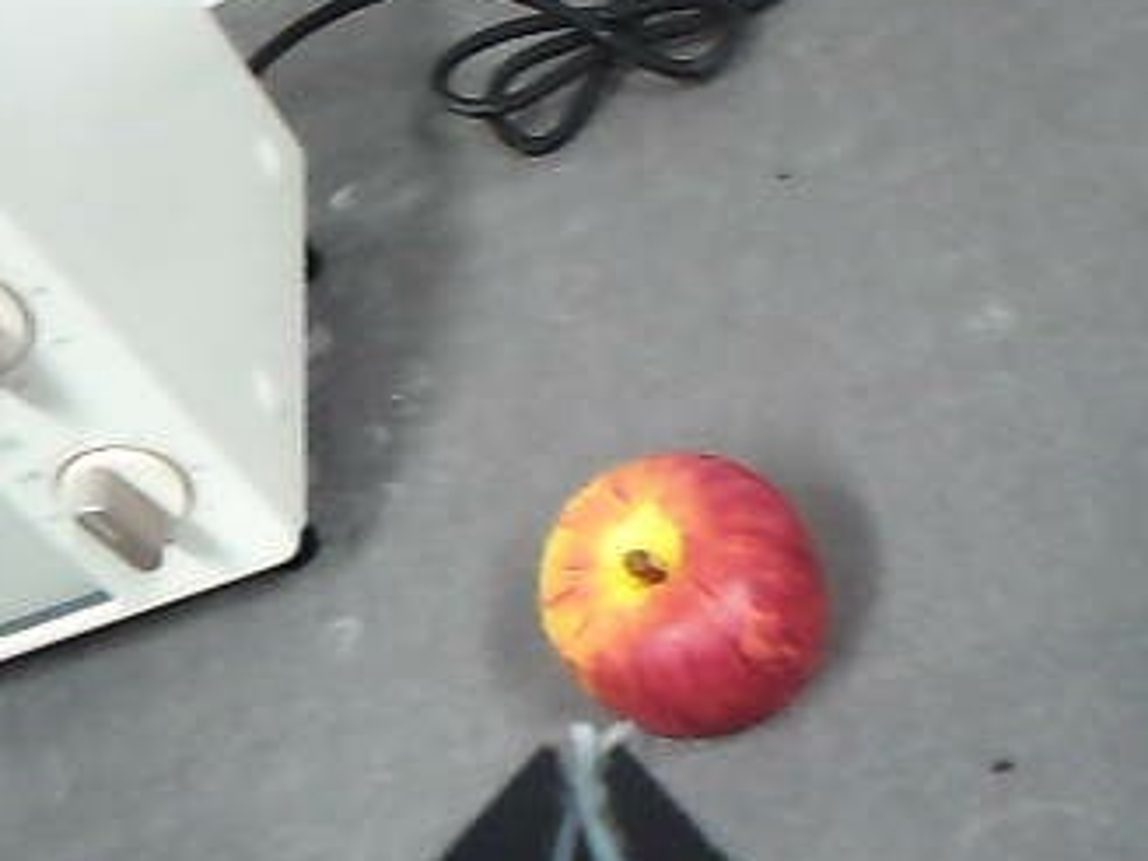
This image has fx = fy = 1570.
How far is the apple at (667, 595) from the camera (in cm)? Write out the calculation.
Real size ≈ 7.6 cm
Endpoints: (537, 595), (827, 595)
Apparent size = 827 - 537 = 290 px
Depth = focal length * real size / apparent size = 1570 * 7.6 / 290 = 41.1 cm
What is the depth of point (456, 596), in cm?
49.4
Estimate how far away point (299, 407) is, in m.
0.52
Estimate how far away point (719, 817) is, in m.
0.42
